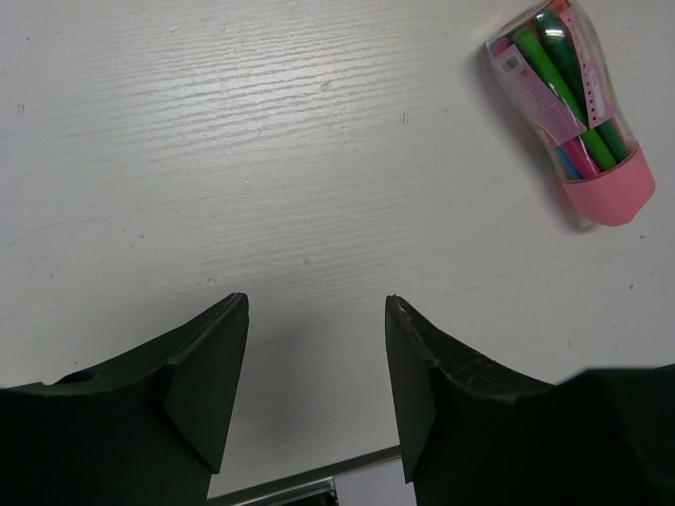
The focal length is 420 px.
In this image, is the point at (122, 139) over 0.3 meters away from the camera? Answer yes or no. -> No
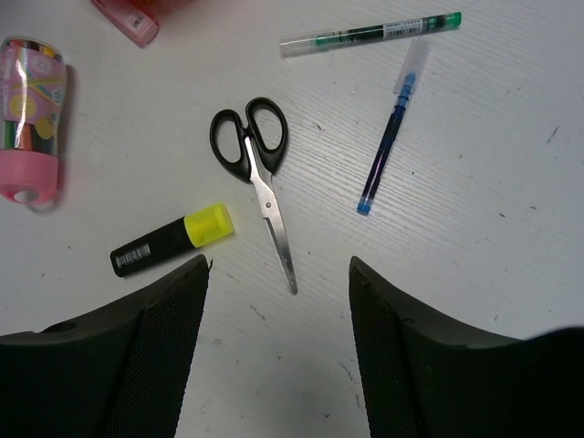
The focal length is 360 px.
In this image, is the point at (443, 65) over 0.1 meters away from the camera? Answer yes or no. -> Yes
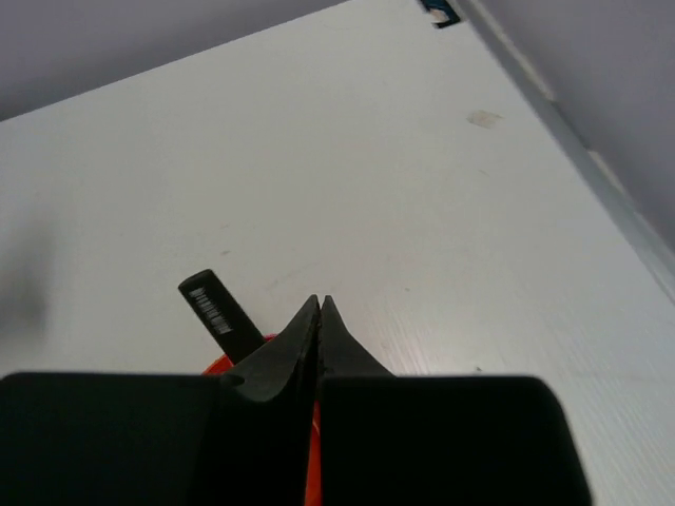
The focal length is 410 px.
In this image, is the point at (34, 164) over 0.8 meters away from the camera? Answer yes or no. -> No
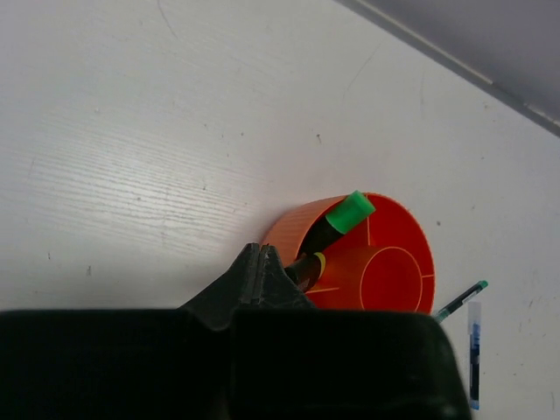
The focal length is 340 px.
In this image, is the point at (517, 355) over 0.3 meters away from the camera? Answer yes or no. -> Yes
